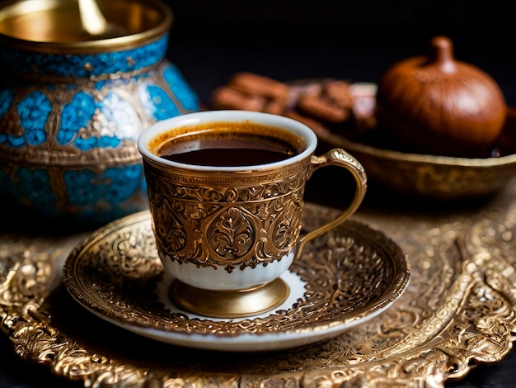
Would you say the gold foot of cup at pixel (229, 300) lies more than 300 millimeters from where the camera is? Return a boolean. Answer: true
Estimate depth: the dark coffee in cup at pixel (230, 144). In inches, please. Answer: 17.8 inches
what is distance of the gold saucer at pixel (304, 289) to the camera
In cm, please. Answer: 46.4 centimeters
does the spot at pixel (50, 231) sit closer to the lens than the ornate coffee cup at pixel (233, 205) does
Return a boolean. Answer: false
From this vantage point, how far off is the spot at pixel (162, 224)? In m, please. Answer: 0.436 meters
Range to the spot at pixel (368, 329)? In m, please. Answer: 0.451 meters
